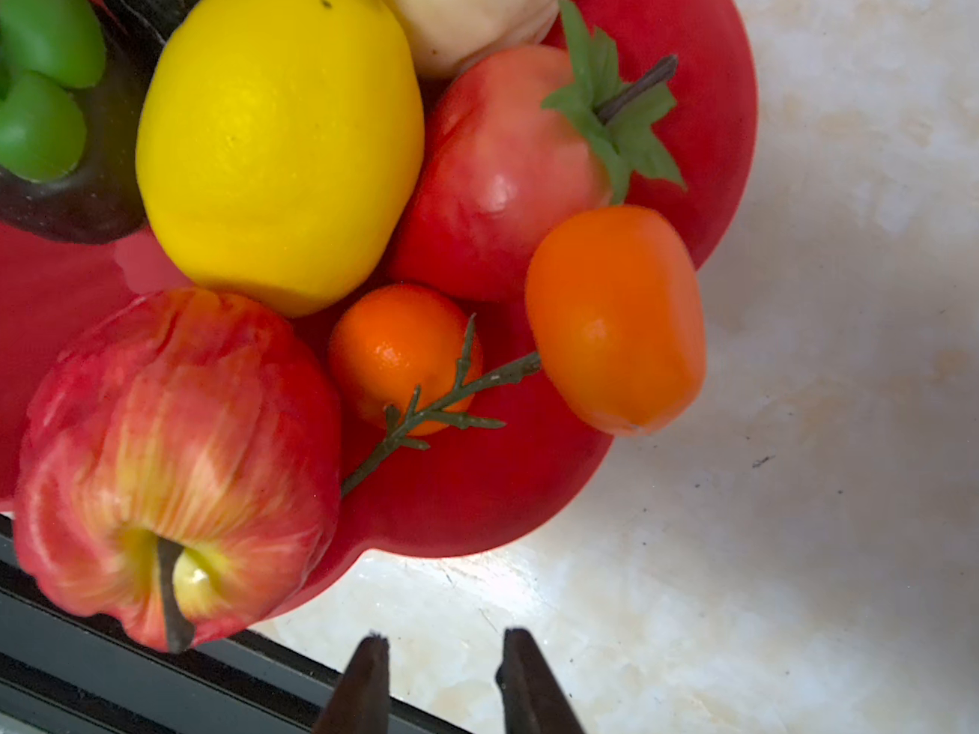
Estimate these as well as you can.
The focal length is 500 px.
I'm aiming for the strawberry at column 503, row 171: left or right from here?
Right
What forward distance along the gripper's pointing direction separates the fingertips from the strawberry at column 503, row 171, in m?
0.059 m
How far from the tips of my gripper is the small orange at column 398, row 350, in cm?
6.9 cm
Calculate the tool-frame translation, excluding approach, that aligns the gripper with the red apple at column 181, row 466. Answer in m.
0.046 m left / 0.037 m up
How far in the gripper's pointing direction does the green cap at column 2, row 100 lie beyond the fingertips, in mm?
65 mm
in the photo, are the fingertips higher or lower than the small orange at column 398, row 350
Lower
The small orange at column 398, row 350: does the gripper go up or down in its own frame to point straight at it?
Up
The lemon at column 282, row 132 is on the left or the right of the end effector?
Left
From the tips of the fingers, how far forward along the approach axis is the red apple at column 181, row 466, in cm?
0.8 cm
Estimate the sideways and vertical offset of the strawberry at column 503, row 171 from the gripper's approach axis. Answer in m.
0.012 m right / 0.076 m up
